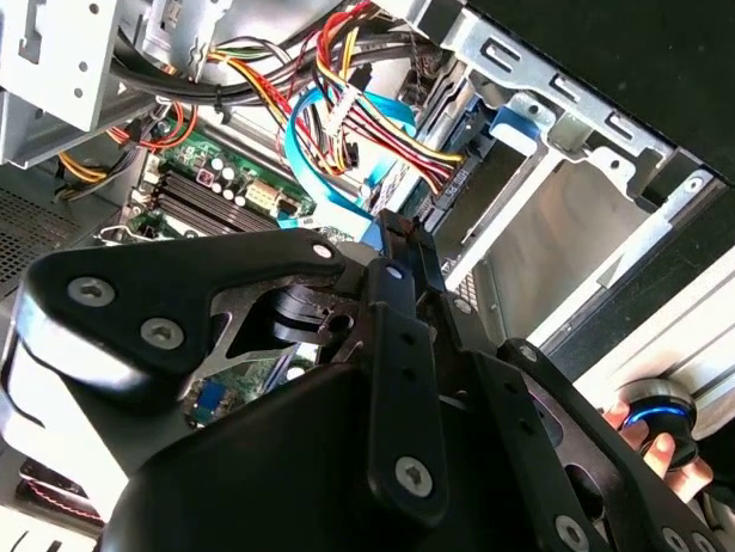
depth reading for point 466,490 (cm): 7.5
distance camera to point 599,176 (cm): 24.9
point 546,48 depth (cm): 13.6
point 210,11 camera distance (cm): 24.5
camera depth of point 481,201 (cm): 18.5
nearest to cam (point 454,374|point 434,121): point 454,374
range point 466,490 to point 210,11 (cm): 26.1
